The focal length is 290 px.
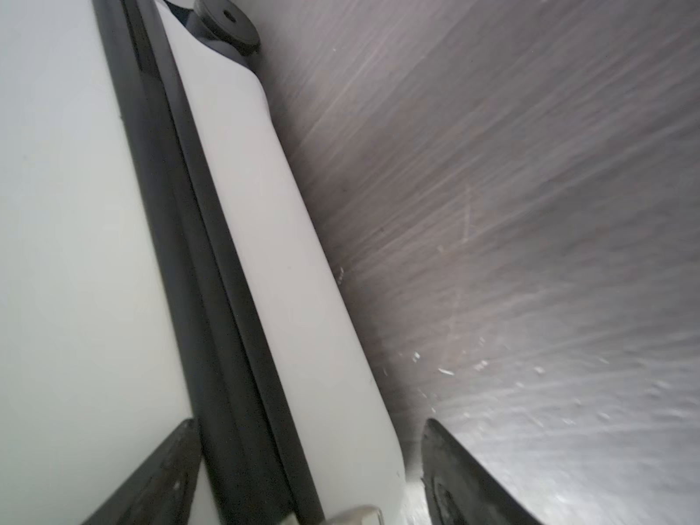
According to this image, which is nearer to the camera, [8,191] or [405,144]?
[8,191]

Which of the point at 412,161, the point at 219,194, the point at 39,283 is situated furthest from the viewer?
the point at 412,161

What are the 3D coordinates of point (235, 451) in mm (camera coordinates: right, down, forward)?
(-35, 54, 86)

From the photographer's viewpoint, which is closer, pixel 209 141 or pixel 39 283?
pixel 39 283

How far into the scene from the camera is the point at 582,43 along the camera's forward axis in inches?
5.24

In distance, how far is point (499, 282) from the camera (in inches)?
6.05

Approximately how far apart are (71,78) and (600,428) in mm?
246

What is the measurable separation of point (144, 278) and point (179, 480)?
5.8cm

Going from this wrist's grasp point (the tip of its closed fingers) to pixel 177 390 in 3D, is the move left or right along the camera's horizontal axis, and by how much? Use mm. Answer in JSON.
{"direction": "left", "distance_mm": 40}

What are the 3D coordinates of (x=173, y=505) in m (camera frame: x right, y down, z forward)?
(-0.038, 0.050, 0.059)

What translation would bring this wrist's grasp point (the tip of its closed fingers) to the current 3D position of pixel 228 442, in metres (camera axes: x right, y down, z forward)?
(-0.024, 0.001, -0.007)

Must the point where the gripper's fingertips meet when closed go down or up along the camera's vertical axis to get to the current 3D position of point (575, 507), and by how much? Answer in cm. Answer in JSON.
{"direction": "down", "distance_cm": 4.7}

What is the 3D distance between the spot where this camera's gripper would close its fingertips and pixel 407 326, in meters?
0.104

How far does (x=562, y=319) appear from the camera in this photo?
0.139 meters

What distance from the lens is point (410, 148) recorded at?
181 millimetres

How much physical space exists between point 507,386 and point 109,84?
217 mm

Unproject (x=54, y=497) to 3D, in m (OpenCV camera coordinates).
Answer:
(-0.072, 0.054, 0.062)

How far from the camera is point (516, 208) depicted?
14.9 centimetres

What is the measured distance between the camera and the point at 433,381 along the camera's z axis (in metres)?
0.176

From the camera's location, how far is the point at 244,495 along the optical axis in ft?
0.274

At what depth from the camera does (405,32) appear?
0.592ft

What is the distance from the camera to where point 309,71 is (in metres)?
0.231

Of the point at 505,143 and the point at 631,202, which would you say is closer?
the point at 631,202

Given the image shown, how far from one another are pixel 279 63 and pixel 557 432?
301 millimetres

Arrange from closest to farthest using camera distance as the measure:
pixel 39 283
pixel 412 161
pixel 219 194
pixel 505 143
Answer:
pixel 39 283 < pixel 219 194 < pixel 505 143 < pixel 412 161

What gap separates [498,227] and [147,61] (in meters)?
0.177

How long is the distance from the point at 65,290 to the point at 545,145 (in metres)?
0.189
